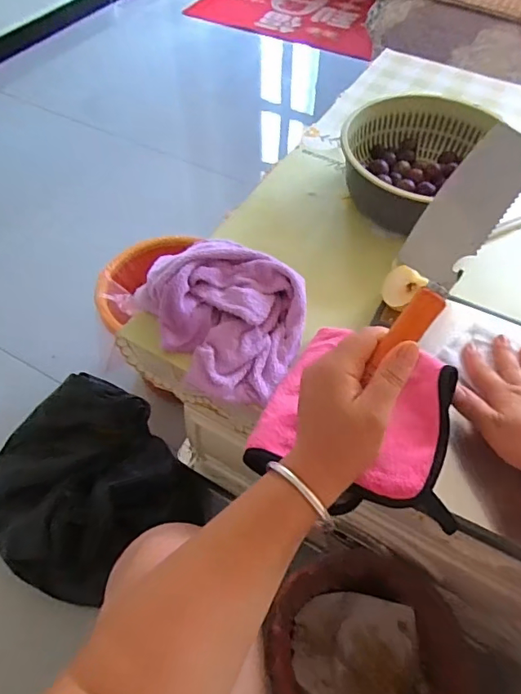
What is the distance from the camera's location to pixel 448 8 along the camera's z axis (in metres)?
1.194

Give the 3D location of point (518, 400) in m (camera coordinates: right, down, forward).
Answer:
(0.221, 0.046, 0.424)

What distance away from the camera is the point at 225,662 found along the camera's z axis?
1.067 feet

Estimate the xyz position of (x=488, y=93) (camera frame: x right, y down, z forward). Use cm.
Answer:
(38.7, -43.0, 83.8)

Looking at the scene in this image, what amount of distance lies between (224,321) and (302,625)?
450 mm

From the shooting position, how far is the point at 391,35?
1275 mm

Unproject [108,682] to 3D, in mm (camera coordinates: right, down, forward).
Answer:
(-94, 208, 306)

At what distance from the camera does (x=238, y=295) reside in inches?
20.09

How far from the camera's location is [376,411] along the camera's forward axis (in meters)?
0.328

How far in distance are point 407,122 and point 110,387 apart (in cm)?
58.8

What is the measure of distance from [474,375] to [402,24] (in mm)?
1161

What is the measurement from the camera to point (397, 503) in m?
0.419

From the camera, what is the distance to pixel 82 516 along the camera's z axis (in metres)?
0.707

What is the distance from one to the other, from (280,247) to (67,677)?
1.571ft

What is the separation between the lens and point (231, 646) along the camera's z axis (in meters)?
0.327

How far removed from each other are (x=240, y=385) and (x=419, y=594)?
385mm

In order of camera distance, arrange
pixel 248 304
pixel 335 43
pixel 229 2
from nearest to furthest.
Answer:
pixel 248 304 < pixel 335 43 < pixel 229 2

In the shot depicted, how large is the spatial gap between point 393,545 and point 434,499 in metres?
0.272

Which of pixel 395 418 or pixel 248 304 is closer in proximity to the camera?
pixel 395 418

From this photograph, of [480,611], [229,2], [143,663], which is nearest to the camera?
[143,663]

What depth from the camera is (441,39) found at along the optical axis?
122.9cm

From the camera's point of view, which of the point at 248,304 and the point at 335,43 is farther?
the point at 335,43

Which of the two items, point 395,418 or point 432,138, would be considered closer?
point 395,418
